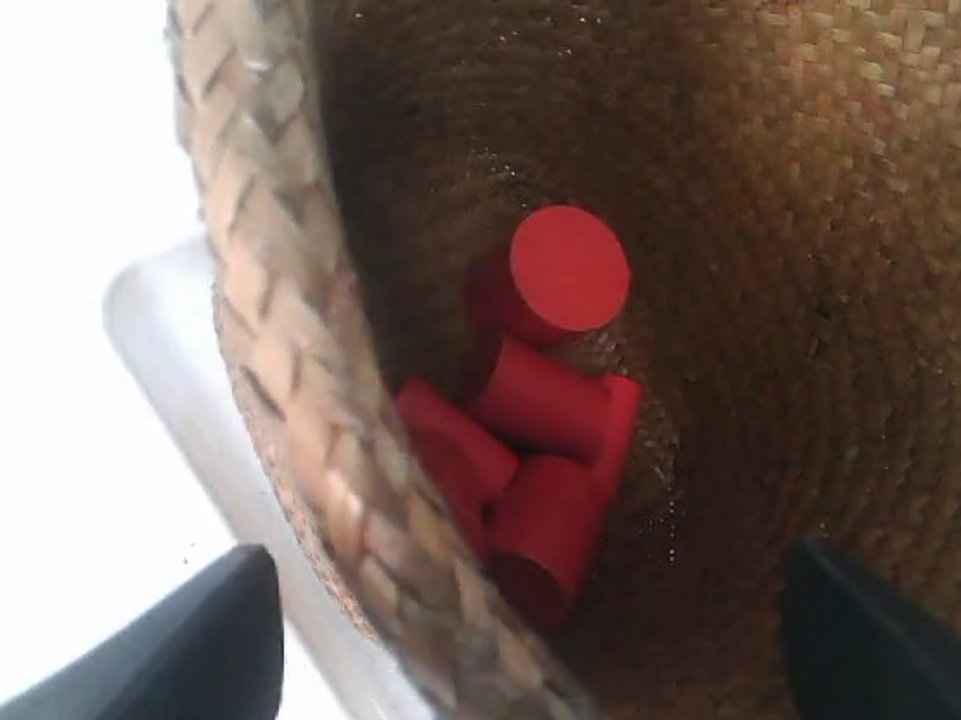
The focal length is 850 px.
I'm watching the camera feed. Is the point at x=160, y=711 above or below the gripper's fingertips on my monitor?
below
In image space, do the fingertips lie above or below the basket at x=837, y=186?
below
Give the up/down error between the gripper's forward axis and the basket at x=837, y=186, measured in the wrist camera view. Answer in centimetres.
up by 3.0 cm
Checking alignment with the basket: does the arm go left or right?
right
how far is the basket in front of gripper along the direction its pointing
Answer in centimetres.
roughly 20.0 cm
